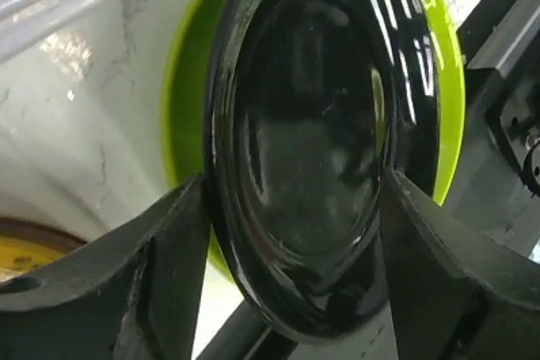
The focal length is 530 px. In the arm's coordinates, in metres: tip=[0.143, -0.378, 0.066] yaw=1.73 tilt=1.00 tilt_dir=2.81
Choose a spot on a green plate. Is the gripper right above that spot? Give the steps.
Green plate: at (191, 45)
Where the gripper would land: (254, 175)
Error right in the image: about -0.008 m
Error up in the image: about 0.043 m
Image right, in the arm's axes = (cos(yaw), sin(yaw)) = (cos(1.73), sin(1.73)) = (-0.159, 0.987)
Image up, in the arm's axes = (-sin(yaw), cos(yaw)) = (-0.987, -0.159)
Move = error right * image right + error up * image up = -0.008 * (-0.159, 0.987) + 0.043 * (-0.987, -0.159) = (-0.041, -0.015) m
Target = tip + move = (0.143, -0.378) + (-0.041, -0.015) = (0.102, -0.393) m
Distance to move = sqrt((-0.041)^2 + (-0.015)^2) = 0.044 m
Lined up (within 0.02 m)? 0.044 >= 0.02, so no
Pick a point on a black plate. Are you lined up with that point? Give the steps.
Black plate: at (322, 88)
Where the gripper would land: (254, 175)
Error right in the image: about 0.034 m
Error up in the image: about 0.028 m
Image right, in the arm's axes = (cos(yaw), sin(yaw)) = (cos(1.73), sin(1.73)) = (-0.159, 0.987)
Image up, in the arm's axes = (-sin(yaw), cos(yaw)) = (-0.987, -0.159)
Move = error right * image right + error up * image up = 0.034 * (-0.159, 0.987) + 0.028 * (-0.987, -0.159) = (-0.033, 0.029) m
Target = tip + move = (0.143, -0.378) + (-0.033, 0.029) = (0.110, -0.349) m
Distance to move = sqrt((-0.033)^2 + 0.029^2) = 0.044 m
Lined up (within 0.02 m)? 0.044 >= 0.02, so no
